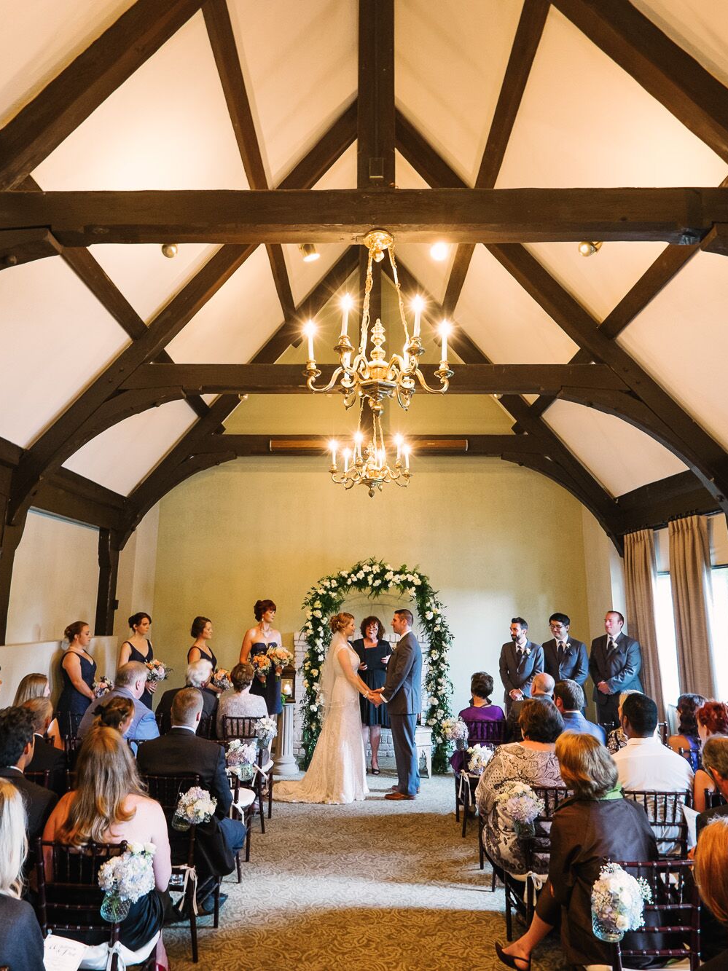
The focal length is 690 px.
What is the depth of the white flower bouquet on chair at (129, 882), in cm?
247.1
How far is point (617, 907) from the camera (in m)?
2.318
